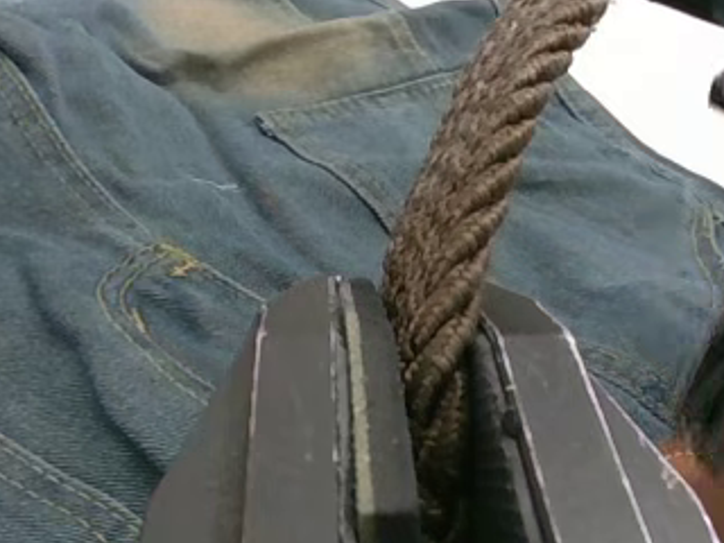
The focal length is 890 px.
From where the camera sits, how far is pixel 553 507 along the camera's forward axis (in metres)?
0.061

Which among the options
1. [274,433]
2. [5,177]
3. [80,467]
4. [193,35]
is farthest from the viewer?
[193,35]

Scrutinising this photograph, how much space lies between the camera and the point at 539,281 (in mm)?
318

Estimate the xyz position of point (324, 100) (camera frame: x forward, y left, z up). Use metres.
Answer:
(0.419, 0.019, 0.080)

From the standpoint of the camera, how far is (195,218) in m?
0.312

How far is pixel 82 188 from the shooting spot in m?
0.314

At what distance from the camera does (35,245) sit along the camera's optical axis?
11.25 inches

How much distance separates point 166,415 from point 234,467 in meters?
0.176

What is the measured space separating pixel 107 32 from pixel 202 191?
6.08 inches

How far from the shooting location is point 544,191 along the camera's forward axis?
15.00 inches

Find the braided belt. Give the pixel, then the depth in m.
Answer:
(498, 114), 0.078 m

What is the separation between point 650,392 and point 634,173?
0.168 m

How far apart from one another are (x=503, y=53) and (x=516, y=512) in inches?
1.70

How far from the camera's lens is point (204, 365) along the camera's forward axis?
25.1cm

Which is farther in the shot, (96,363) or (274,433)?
(96,363)

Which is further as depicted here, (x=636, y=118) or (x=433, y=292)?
(x=636, y=118)

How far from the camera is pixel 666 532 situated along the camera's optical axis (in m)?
0.062

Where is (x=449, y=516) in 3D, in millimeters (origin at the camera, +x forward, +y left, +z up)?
(72, -7, -20)
